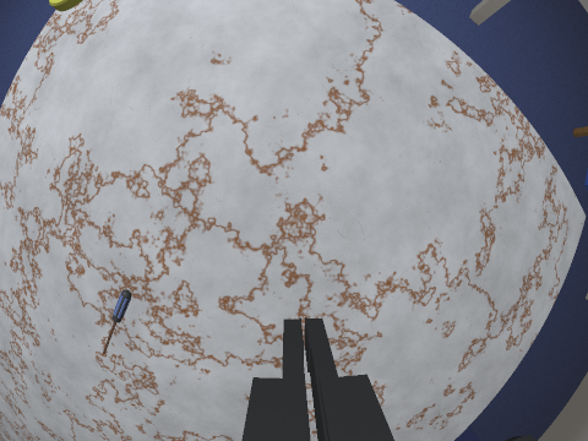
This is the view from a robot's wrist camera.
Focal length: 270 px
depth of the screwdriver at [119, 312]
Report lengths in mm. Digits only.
208

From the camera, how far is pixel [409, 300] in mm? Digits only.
235

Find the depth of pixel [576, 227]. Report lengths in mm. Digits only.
250

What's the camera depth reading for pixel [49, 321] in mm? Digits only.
214

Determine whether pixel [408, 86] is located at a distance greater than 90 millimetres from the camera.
yes

